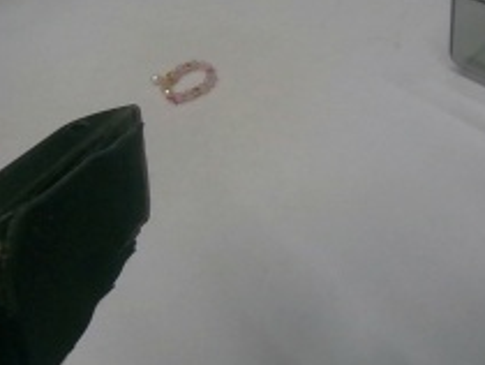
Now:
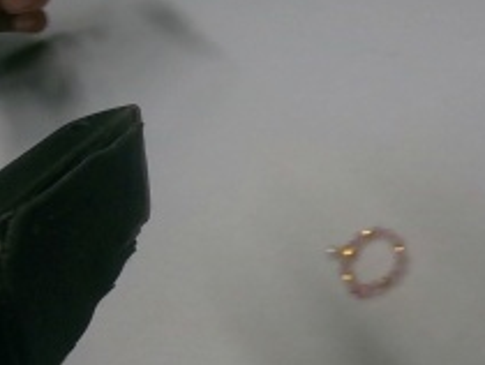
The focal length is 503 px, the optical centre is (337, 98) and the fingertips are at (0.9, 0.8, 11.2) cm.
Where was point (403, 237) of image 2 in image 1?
[215, 65]
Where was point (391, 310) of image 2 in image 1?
[199, 106]
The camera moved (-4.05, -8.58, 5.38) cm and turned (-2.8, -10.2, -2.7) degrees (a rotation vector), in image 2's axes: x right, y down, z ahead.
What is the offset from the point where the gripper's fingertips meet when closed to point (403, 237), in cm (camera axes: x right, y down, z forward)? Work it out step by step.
Same point in image 1: (215, 65)
Lens distortion: small
Without the rotation = (215, 65) rotated by (2.8, 10.2, 2.7) degrees = (309, 38)
Parallax in y = 38 - 237 = -199 px
Pixels from centre = 38 - 98 = -60 px
Depth = (focal length * move down - pixels from centre * move ahead) / parallax = (503 * (-8.58) - (-60) * 5.38) / (-199) = (-4315.74 - (-322.8)) / (-199) = -3992.94 / (-199) = 20.1 cm
Right of the camera = (x - centre x) * depth / focal length = (403 - 337) * 20.1 / 503 = 2.6 cm
Down from the camera = (y - centre y) * depth / focal length = (237 - 98) * 20.1 / 503 = 5.6 cm
From the fingertips = (right, down, depth) - fingertips = (2.6, 5.6, 20.1) - (0.9, 0.8, 11.2) = (1.7, 4.8, 8.9) cm
Between the fingers? no
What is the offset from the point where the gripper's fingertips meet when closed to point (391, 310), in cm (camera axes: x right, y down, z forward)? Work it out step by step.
Same point in image 1: (199, 106)
Lens distortion: small
Without the rotation = (199, 106) rotated by (2.8, 10.2, 2.7) degrees = (292, 77)
Parallax in y = 77 - 310 = -233 px
Pixels from centre = 77 - 98 = -21 px
Depth = (focal length * move down - pixels from centre * move ahead) / parallax = (503 * (-8.58) - (-21) * 5.38) / (-233) = (-4315.74 - (-112.98)) / (-233) = -4202.76 / (-233) = 18.0 cm
Right of the camera = (x - centre x) * depth / focal length = (391 - 337) * 18.0 / 503 = 1.9 cm
Down from the camera = (y - centre y) * depth / focal length = (310 - 98) * 18.0 / 503 = 7.6 cm
From the fingertips = (right, down, depth) - fingertips = (1.9, 7.6, 18.0) - (0.9, 0.8, 11.2) = (1.0, 6.8, 6.8) cm
Between the fingers? no
